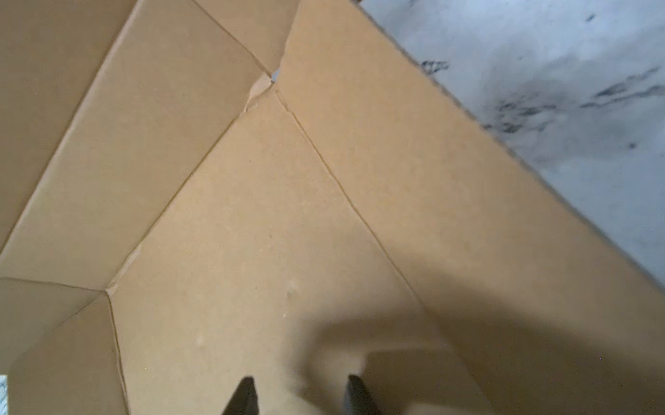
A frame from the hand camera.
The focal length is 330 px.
Tell me the distance between the camera and the point at (169, 154). Answer in centimetres. Number only.
Answer: 12.6
I want the one farther from the camera, the point at (94, 88) or the point at (150, 299).
Answer: point at (150, 299)
Checking: how far is the point at (395, 389) from my camera right now? Answer in centimetres. Number only.
Answer: 9.4
Depth to the point at (334, 54), please. Answer in centimetres. Number only.
Answer: 9.7
How far does the point at (77, 217) lie from the point of view of this shot? Answer in centimetres. Number only.
Answer: 12.5
Depth to the point at (634, 192), please. Answer in centimetres. Number only.
Answer: 8.2
